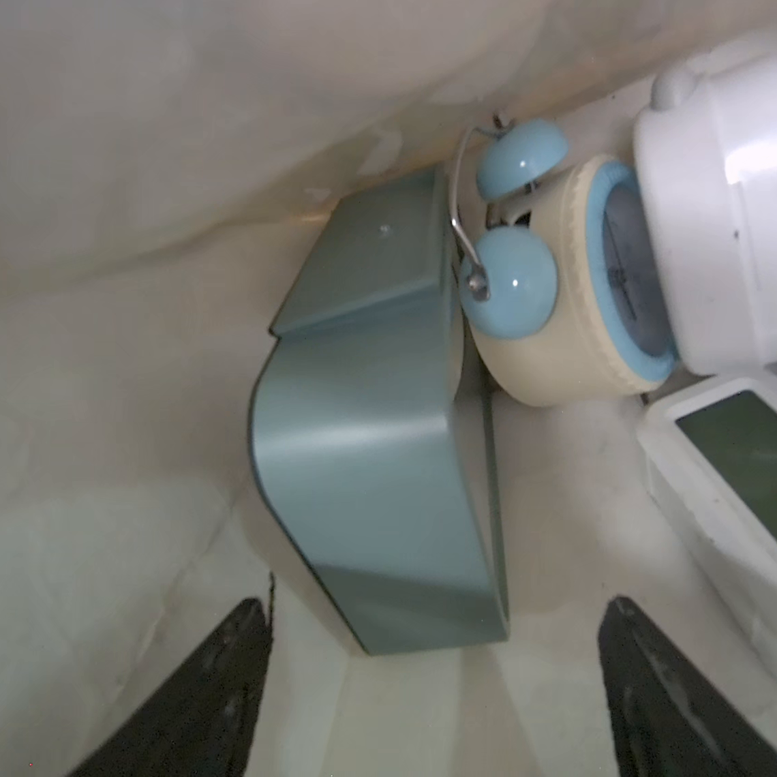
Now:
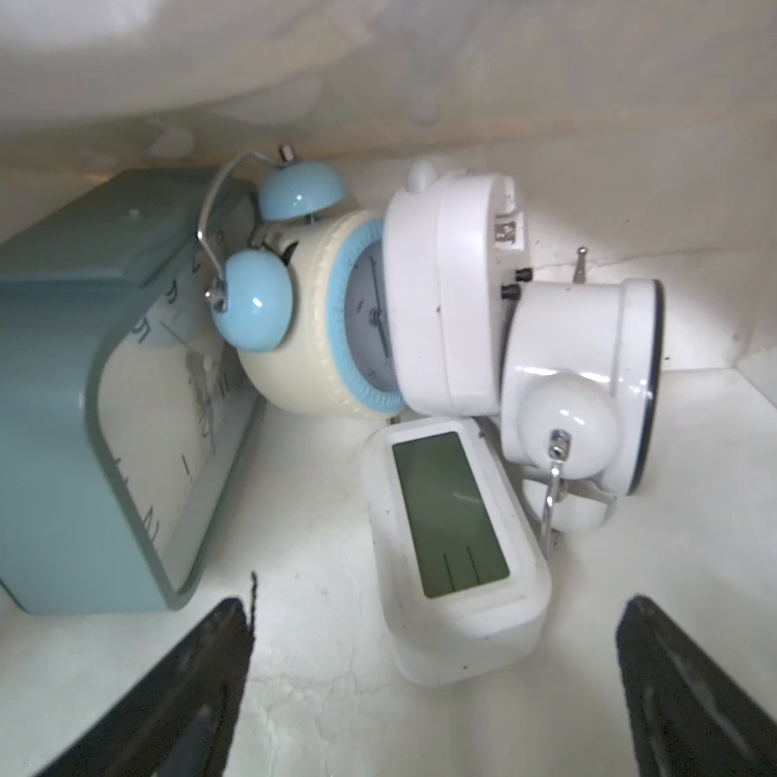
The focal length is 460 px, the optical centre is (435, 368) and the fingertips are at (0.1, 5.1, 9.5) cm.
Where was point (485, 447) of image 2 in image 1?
out of view
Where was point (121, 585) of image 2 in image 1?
[461, 617]
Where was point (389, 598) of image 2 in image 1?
[769, 605]
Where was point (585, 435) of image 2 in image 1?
out of view
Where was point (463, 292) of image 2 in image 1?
[770, 203]
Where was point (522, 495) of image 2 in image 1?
out of view
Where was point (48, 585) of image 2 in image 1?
[393, 620]
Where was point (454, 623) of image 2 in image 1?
out of view
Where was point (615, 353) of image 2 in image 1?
out of view
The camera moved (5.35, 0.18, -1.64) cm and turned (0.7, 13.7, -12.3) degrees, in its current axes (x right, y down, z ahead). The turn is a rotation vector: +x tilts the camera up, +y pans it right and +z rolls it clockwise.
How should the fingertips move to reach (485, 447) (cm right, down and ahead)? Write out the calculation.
Match in image 1: out of view, so can't triangulate
Estimated depth ≈ 17.4 cm
Right of the camera ≈ 1.9 cm
Down from the camera ≈ 2.8 cm
Offset = (right, down, depth) - fingertips = (1.9, 2.8, 17.4) - (0.1, 5.1, 9.5) = (1.8, -2.3, 7.9) cm
Is that point where the fingertips would close? no
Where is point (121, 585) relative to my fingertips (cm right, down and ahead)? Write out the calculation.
Match in image 1: (461, 617)
Lens distortion: small
With the camera's turn undone = (461, 617) rotated by (-0.7, -13.7, 12.3) degrees = (294, 620)
Disparity in x = 294 - 121 = 173 px
Pixels from centre = 294 - 435 = -141 px
Depth = (focal length * move right - pixels from centre * move ahead) / disparity = (460 * 5.35 - (-141) * (-1.64)) / 173 = (2461 - 231.24) / 173 = 2229.76 / 173 = 12.9 cm
Right of the camera ≈ -8.8 cm
Down from the camera ≈ 5.7 cm
Offset = (right, down, depth) - fingertips = (-8.8, 5.7, 12.9) - (0.1, 5.1, 9.5) = (-8.9, 0.6, 3.4) cm
Is that point where the fingertips would close? no
